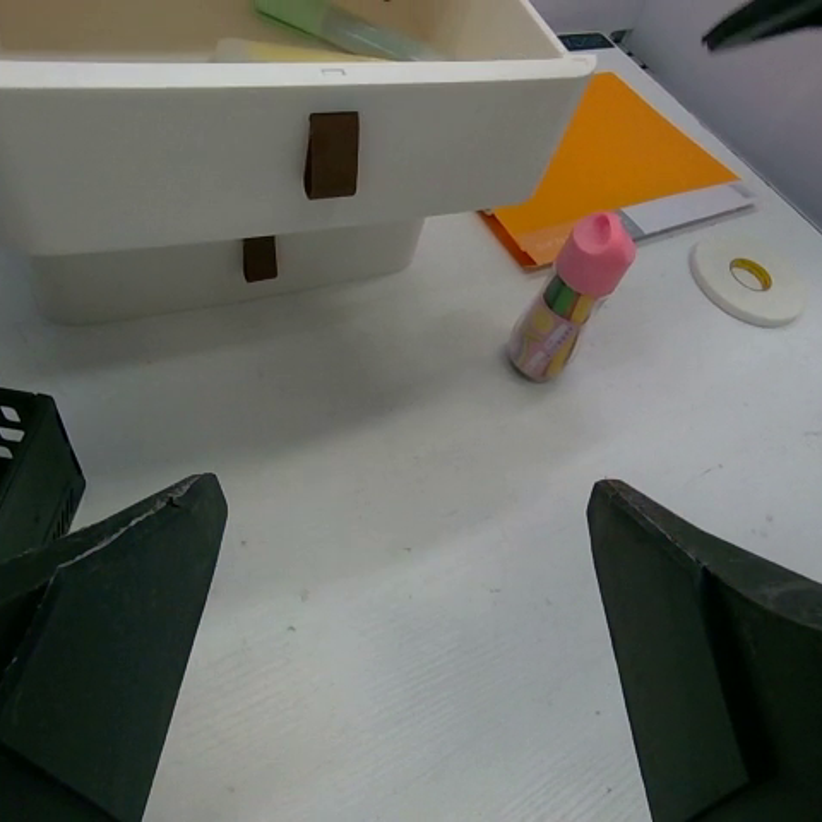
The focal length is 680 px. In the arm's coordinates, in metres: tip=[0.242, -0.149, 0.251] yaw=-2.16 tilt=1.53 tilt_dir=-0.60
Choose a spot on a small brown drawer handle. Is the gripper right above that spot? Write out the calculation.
Small brown drawer handle: at (331, 172)
Where the gripper would land: (302, 726)
Offset right in the image ≈ -0.027 m (as if seen from straight overhead; perspective puts the point's pixel right of the landing spot)
Offset up in the image ≈ 0.173 m
Image right, in the arm's axes = (cos(yaw), sin(yaw)) = (cos(-2.16), sin(-2.16)) = (-0.556, -0.831)
Image up, in the arm's axes = (-sin(yaw), cos(yaw)) = (0.831, -0.556)
Move = offset right × image right + offset up × image up = -0.027 × (-0.556, -0.831) + 0.173 × (0.831, -0.556) = (0.159, -0.074) m
Goal = tip + move = (0.242, -0.149) + (0.159, -0.074) = (0.401, -0.223) m
Length of the move = √(0.159² + (-0.074)²) = 0.175 m
Lined up (within 0.02 m)? 0.175 ≥ 0.02, so no
